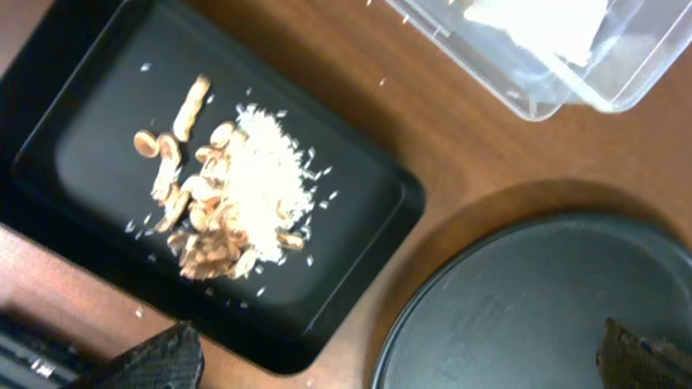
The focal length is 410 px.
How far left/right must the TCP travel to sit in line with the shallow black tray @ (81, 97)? left 23.2 cm
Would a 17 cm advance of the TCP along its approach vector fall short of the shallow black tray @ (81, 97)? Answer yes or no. yes
